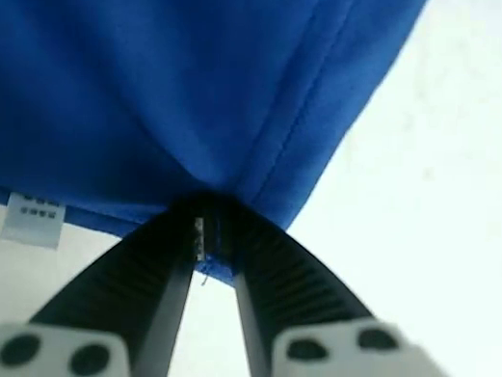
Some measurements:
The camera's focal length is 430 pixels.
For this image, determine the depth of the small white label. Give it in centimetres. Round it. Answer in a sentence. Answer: It's 13 centimetres away.
